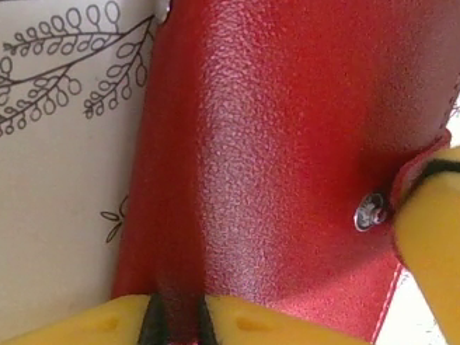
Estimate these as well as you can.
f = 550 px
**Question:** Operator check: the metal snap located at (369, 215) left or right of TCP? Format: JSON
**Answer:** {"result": "right"}

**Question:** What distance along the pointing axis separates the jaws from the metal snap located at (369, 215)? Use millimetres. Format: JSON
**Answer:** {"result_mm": 25}

